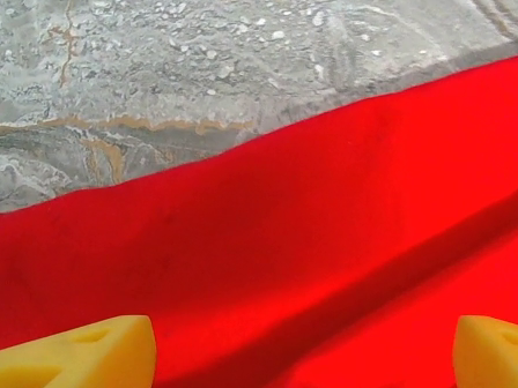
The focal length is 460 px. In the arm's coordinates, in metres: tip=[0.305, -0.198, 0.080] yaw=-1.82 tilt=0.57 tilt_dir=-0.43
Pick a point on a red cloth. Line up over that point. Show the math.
Red cloth: at (305, 266)
Going straight down, the gripper lands at: (284, 295)
Error right in the picture ≈ 0.008 m
Error up in the picture ≈ 0.009 m
Picture right, in the arm's axes = (cos(yaw), sin(yaw)) = (cos(-1.82), sin(-1.82)) = (-0.247, -0.969)
Picture up, in the arm's axes = (-sin(yaw), cos(yaw)) = (0.969, -0.247)
Move = error right × picture right + error up × picture up = 0.008 × (-0.247, -0.969) + 0.009 × (0.969, -0.247) = (0.007, -0.010) m
Target = tip + move = (0.305, -0.198) + (0.007, -0.010) = (0.312, -0.208) m
Distance to move = √(0.007² + (-0.010)²) = 0.012 m
Lined up before moving (within 0.02 m)? 0.012 < 0.02, so yes
